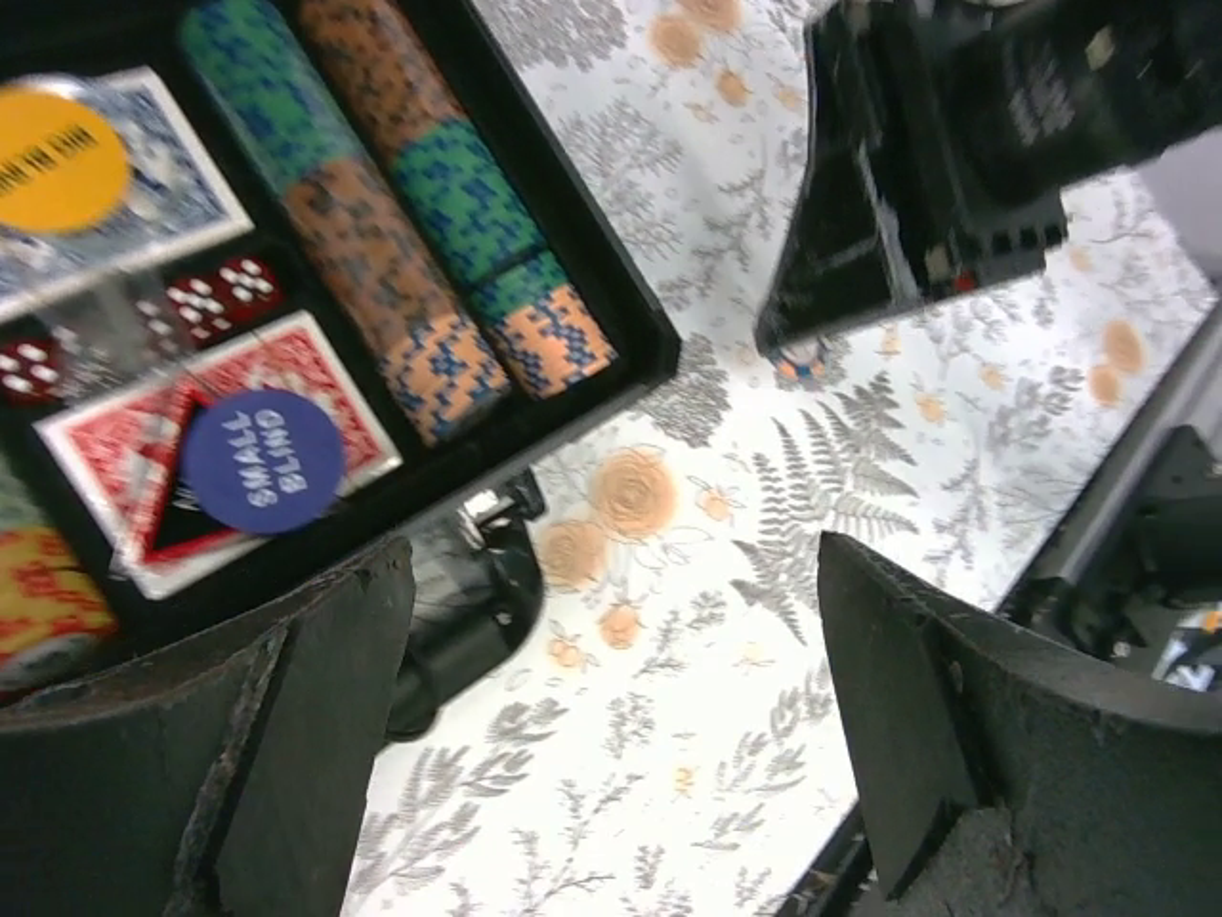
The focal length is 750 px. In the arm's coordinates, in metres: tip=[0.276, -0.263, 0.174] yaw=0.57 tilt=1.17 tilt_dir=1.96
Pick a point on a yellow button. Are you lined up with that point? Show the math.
Yellow button: pixel (65, 172)
Where the gripper would land if lowered straight down: (470, 609)
Gap right in the picture ≈ -0.142 m
Gap up in the picture ≈ 0.131 m
Picture right, in the arm's axes = (cos(yaw), sin(yaw)) = (cos(0.57), sin(0.57)) = (0.842, 0.540)
Picture up, in the arm's axes = (-sin(yaw), cos(yaw)) = (-0.540, 0.842)
Move = gap right × picture right + gap up × picture up = -0.142 × (0.842, 0.540) + 0.131 × (-0.540, 0.842) = (-0.190, 0.034) m
New position = tip + move = (0.276, -0.263) + (-0.190, 0.034) = (0.086, -0.229) m
Length of the move = √((-0.190)² + 0.034²) = 0.193 m
Lined up (within 0.02 m)? 0.193 ≥ 0.02, so no
